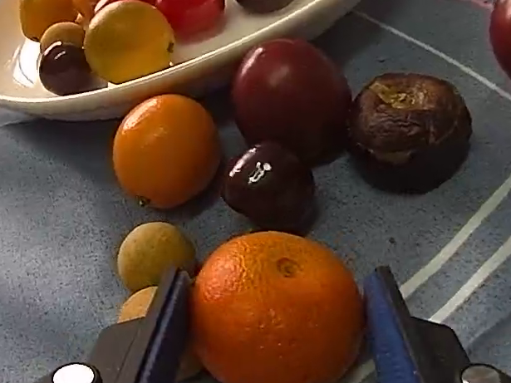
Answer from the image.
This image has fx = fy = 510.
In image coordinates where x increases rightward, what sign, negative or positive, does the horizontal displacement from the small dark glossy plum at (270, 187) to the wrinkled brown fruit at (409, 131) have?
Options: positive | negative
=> positive
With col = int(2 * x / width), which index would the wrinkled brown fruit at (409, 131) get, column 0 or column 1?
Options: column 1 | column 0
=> column 1
